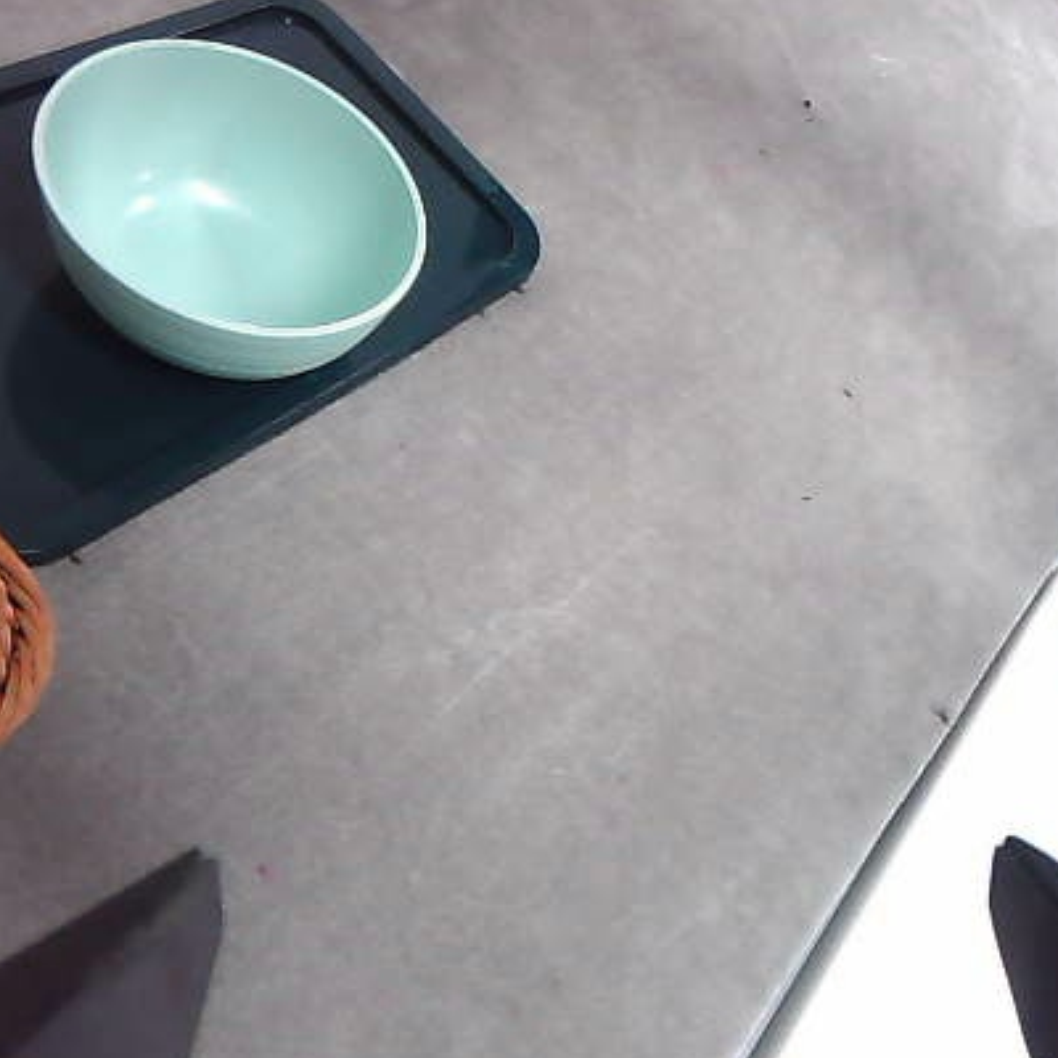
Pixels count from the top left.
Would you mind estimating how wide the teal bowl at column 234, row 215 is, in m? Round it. 0.12 m
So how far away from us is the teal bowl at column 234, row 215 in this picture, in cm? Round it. 44 cm
